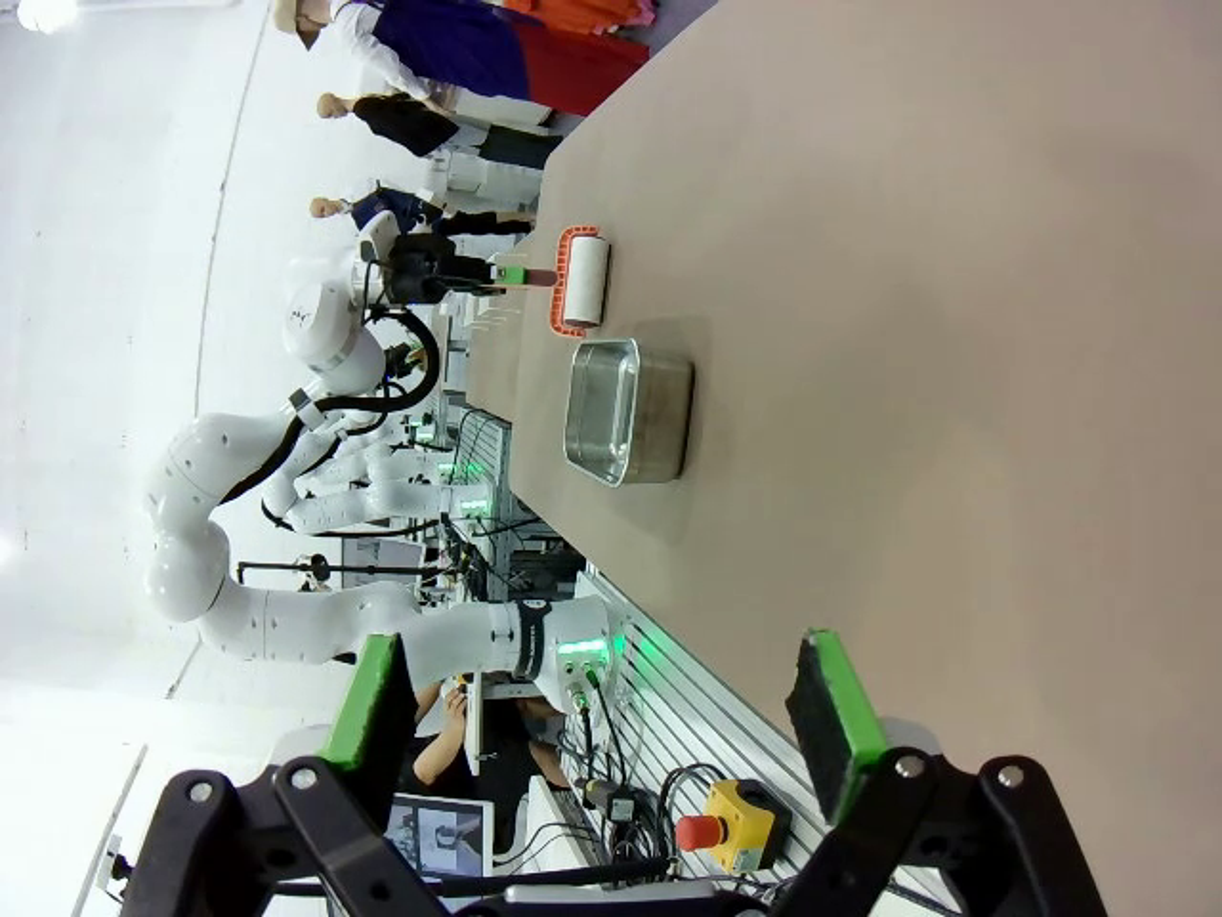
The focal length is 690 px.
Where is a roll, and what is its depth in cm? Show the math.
Position in the image: (587, 249)
Endpoints: (580, 327), (590, 236)
Apparent size = √((590 − 580)² + (327 − 236)²) = 92 px
Actual size ≈ 10.9 cm
Distance = focal length × actual size / apparent size = 690 × 10.9 / 92 = 81.8 cm
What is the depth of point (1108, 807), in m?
0.206
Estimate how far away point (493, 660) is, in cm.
102.2
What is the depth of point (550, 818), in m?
1.213
